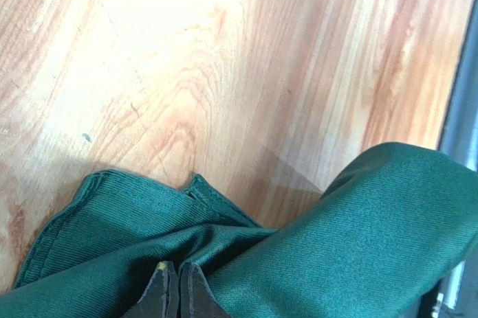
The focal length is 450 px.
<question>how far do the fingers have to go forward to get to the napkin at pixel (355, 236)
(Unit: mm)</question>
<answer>13 mm</answer>
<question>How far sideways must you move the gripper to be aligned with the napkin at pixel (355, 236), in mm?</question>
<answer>right by 60 mm</answer>
